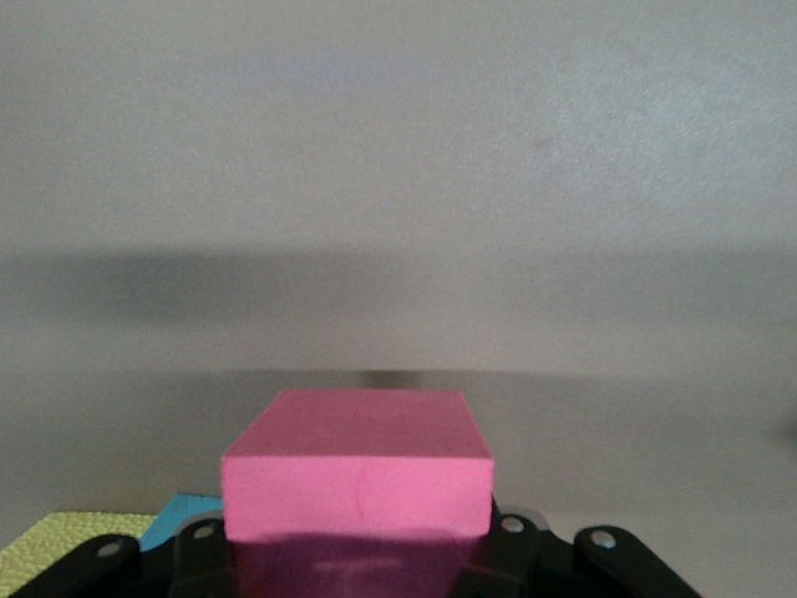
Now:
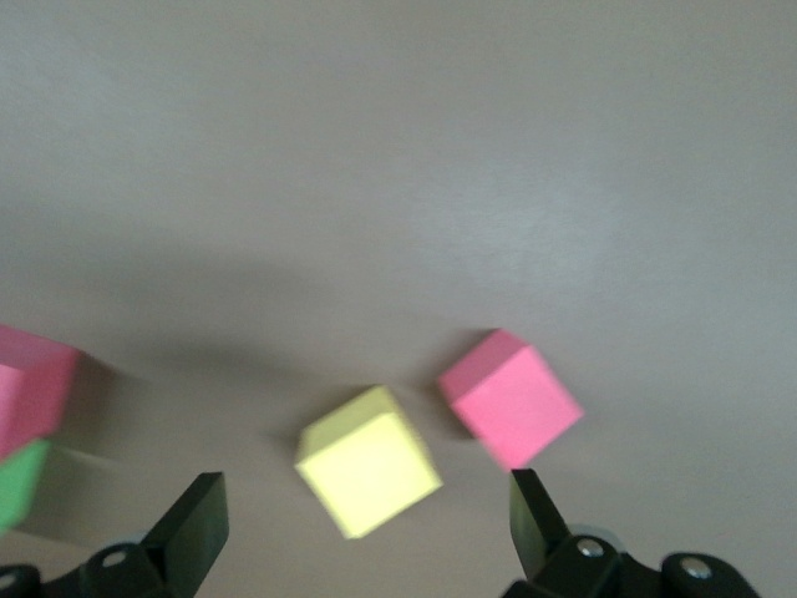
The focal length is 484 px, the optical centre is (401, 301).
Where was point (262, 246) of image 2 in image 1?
[734, 115]
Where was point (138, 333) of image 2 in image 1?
[557, 327]
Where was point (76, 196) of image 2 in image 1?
[408, 135]
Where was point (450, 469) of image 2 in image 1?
out of view
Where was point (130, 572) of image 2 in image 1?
on the gripper
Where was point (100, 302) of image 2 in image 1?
[486, 296]
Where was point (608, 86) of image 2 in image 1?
out of view
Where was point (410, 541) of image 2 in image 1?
out of view
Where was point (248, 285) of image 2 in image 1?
[721, 194]
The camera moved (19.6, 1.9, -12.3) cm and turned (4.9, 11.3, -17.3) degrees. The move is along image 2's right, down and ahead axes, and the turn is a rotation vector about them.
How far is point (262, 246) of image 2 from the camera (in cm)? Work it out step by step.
Match in image 1: (734, 115)
Lens distortion: small
Without the rotation = (734, 115) rotated by (-4.9, -11.3, 17.3) degrees = (633, 258)
Shift in x = 633 - 262 = 371 px
Pixels from centre = 633 - 401 = 232 px
Depth = (focal length * move right - pixels from centre * move ahead) / shift = (484 * 19.6 - 232 * (-12.3)) / 371 = (9486.4 - (-2853.6)) / 371 = 12340 / 371 = 33.3 cm
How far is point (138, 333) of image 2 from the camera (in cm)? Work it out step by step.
Match in image 1: (557, 327)
Lens distortion: small
Without the rotation = (557, 327) rotated by (-4.9, -11.3, 17.3) degrees = (439, 396)
Shift in x = 439 - 138 = 301 px
Pixels from centre = 439 - 401 = 38 px
Depth = (focal length * move right - pixels from centre * move ahead) / shift = (484 * 19.6 - 38 * (-12.3)) / 301 = (9486.4 - (-467.4)) / 301 = 9953.8 / 301 = 33.1 cm
